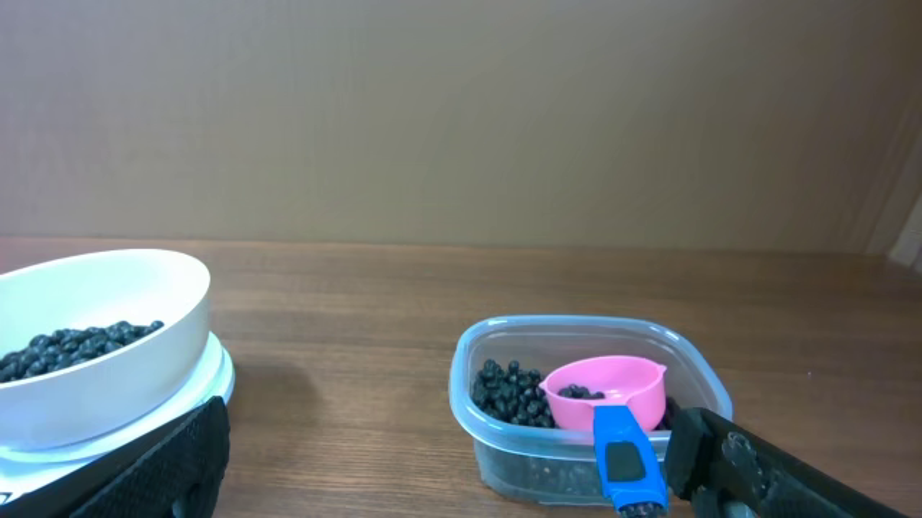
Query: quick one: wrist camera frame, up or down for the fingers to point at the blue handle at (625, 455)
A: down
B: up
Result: A
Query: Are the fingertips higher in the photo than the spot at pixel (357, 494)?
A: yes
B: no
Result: A
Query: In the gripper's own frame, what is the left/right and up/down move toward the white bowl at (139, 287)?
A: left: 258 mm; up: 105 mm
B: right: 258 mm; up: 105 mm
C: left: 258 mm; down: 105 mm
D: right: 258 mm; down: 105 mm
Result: C
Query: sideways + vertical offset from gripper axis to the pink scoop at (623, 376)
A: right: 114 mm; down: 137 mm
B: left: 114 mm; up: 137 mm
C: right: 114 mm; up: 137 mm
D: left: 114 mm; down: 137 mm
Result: A
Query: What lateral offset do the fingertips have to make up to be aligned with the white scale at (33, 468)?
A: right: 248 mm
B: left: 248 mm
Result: B
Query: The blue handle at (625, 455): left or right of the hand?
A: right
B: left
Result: A
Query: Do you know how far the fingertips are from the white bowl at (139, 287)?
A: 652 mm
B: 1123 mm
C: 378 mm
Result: C
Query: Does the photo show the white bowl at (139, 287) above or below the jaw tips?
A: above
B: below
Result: A
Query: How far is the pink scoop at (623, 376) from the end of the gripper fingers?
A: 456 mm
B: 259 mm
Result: B
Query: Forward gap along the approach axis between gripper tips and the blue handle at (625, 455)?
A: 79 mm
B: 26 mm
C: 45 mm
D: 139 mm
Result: A
